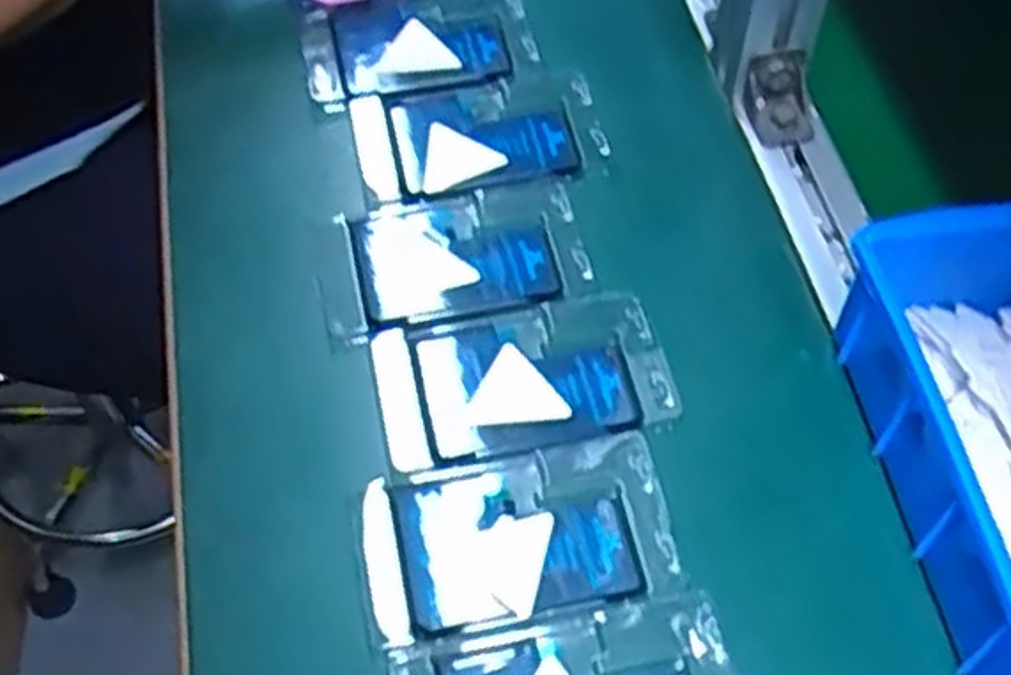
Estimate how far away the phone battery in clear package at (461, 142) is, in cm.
57.0
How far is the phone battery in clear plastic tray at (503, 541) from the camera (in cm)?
44.7
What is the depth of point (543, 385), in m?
0.491
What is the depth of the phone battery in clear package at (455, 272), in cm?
53.0
